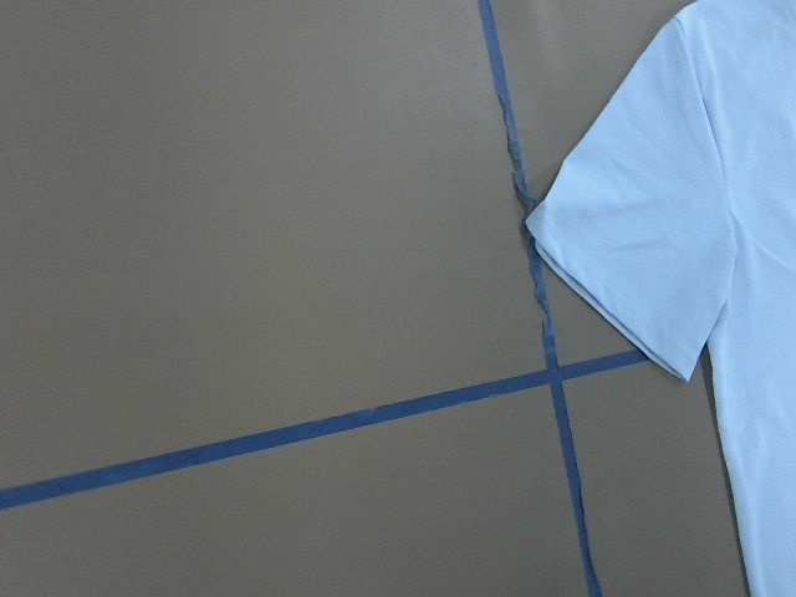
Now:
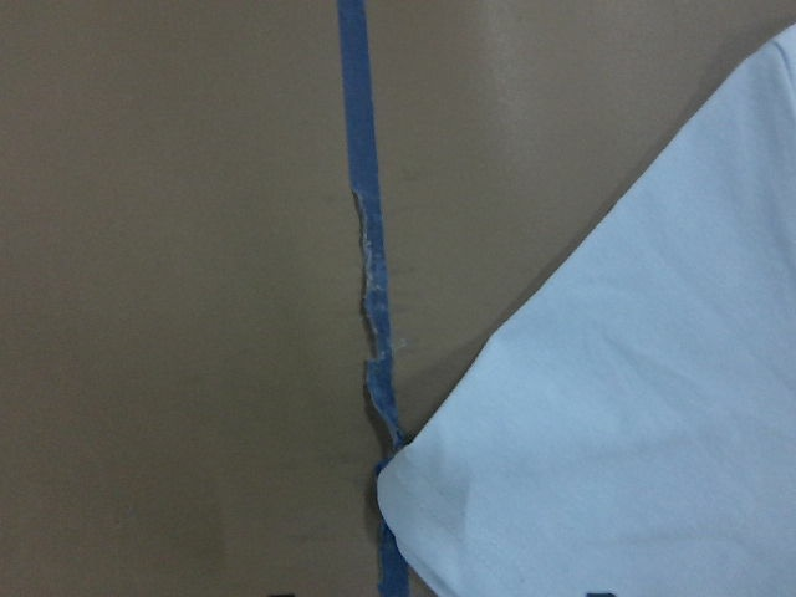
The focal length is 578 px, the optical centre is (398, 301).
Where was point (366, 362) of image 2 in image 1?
[513, 173]
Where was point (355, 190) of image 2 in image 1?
[499, 94]
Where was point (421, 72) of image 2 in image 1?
[520, 37]
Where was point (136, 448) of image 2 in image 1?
[428, 210]
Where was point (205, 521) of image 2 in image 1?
[460, 240]
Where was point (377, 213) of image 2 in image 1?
[509, 105]
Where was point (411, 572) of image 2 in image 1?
[542, 260]
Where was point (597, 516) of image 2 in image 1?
[614, 237]
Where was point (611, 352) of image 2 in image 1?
[614, 166]
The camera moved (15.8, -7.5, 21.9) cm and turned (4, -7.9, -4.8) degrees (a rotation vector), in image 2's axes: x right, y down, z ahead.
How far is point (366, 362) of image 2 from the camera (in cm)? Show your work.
In image 1: (513, 173)
Lens distortion: small
Without the rotation = (513, 173) rotated by (-4, 7.9, 4.8) degrees = (606, 224)
Parallax in x = 606 - 366 = 240 px
Pixels from centre = 606 - 398 = 208 px
Depth = (focal length * move right - pixels from centre * move ahead) / parallax = (578 * 15.8 - 208 * 21.9) / 240 = (9132.4 - 4555.2) / 240 = 4577.2 / 240 = 19.1 cm
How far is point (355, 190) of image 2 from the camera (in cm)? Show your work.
In image 1: (499, 94)
Lens distortion: small
Without the rotation = (499, 94) rotated by (-4, 7.9, 4.8) degrees = (596, 145)
Parallax in x = 596 - 355 = 241 px
Pixels from centre = 596 - 398 = 198 px
Depth = (focal length * move right - pixels from centre * move ahead) / parallax = (578 * 15.8 - 198 * 21.9) / 241 = (9132.4 - 4336.2) / 241 = 4796.2 / 241 = 19.9 cm
